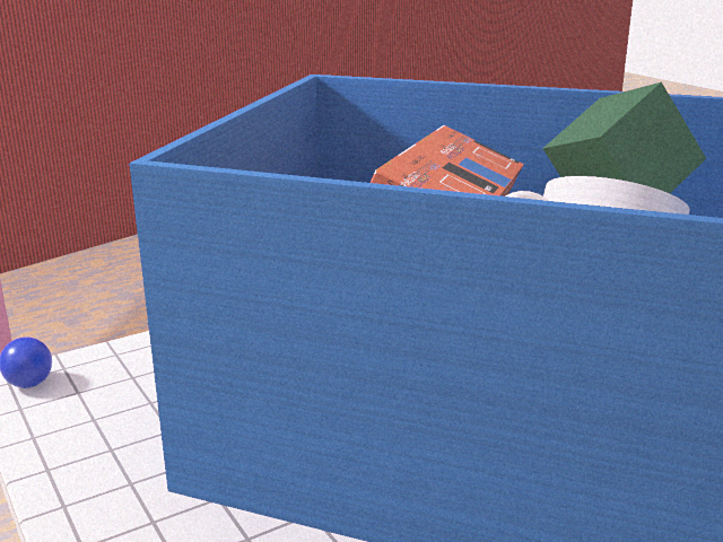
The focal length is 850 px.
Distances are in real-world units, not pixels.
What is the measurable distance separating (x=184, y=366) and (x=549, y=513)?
0.221 m

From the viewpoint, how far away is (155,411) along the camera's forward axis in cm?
63.3

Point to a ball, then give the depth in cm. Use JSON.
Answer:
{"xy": [25, 363], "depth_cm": 64.1}

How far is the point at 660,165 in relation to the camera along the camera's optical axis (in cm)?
52.8

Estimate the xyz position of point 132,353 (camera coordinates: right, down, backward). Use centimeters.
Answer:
(-19.3, 7.0, -71.3)

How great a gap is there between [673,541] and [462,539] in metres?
0.111

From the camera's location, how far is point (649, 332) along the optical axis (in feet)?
1.307

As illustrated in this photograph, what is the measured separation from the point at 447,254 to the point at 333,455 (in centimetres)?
14.7

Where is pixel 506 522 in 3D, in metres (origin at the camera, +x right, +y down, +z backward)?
(0.079, 0.136, -0.467)

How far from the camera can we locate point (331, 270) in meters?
0.442

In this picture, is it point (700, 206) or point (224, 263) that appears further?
point (700, 206)

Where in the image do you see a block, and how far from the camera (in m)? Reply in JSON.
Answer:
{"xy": [629, 141], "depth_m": 0.518}

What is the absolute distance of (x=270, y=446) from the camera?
503 mm

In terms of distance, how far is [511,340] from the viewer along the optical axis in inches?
16.67

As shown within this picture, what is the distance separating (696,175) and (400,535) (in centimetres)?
32.7

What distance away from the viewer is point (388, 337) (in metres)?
0.446

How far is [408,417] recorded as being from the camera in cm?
46.2

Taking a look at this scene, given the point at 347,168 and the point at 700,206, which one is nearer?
the point at 700,206

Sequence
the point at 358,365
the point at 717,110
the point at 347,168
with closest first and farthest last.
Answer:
the point at 358,365
the point at 717,110
the point at 347,168
